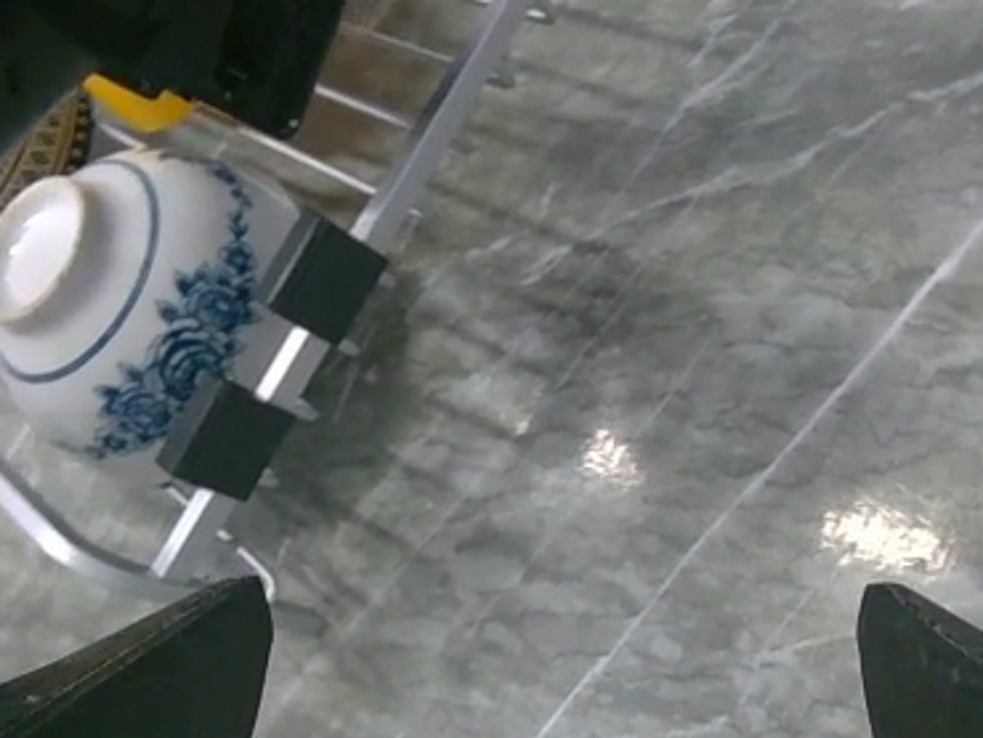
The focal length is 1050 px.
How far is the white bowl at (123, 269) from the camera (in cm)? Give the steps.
Actual size ≈ 9.9 cm
Edge pixels: (19, 402), (237, 170)
Size in pixels = √((237 - 19)² + (402 - 170)²) = 318 px
Distance from the camera = focal length · actual size / size in pixels = 1050 · 9.9 / 318 = 32.7 cm
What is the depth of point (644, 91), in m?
0.350
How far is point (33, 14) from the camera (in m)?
0.175
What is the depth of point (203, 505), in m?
0.297
